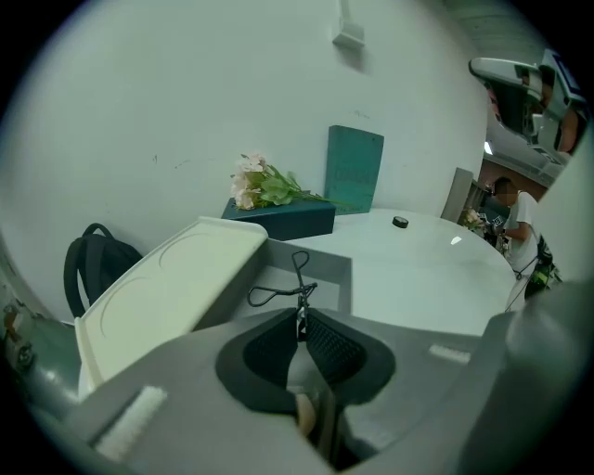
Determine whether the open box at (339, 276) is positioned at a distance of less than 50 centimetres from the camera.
Yes
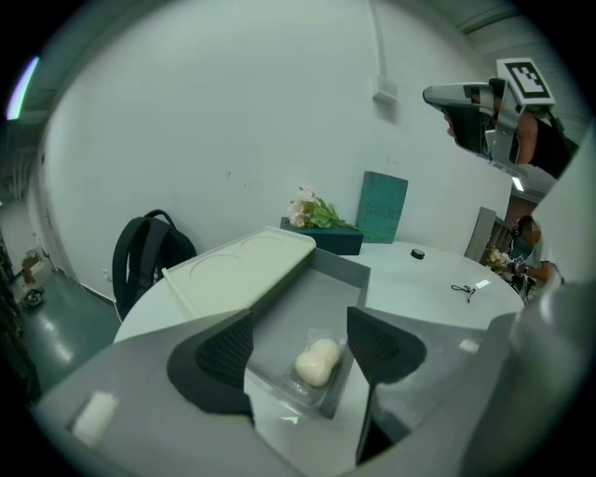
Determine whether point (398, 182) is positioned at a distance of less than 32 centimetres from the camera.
No
